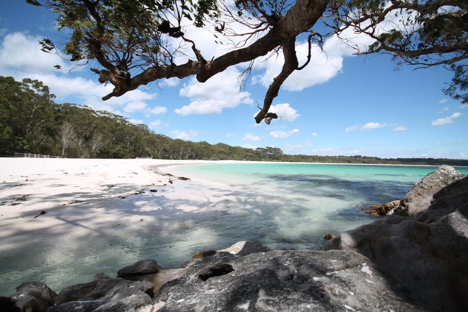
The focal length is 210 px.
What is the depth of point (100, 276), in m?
2.158
